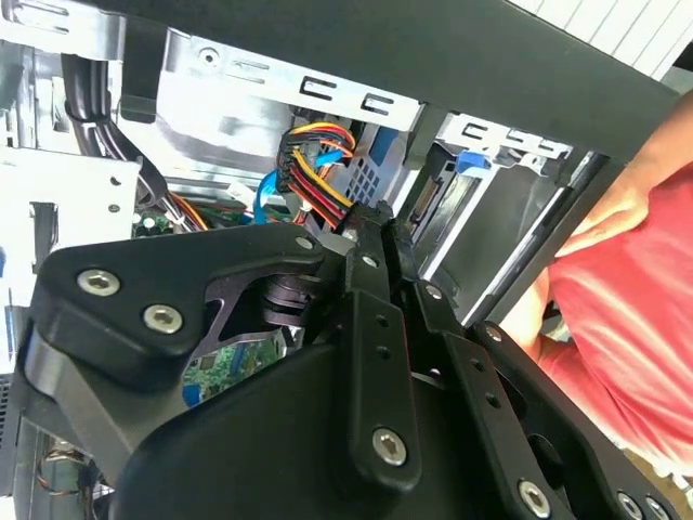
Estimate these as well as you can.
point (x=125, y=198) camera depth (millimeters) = 135
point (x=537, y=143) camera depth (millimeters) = 186
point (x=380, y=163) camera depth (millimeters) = 222
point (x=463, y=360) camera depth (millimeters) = 94
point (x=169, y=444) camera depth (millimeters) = 58
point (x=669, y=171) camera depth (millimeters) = 509
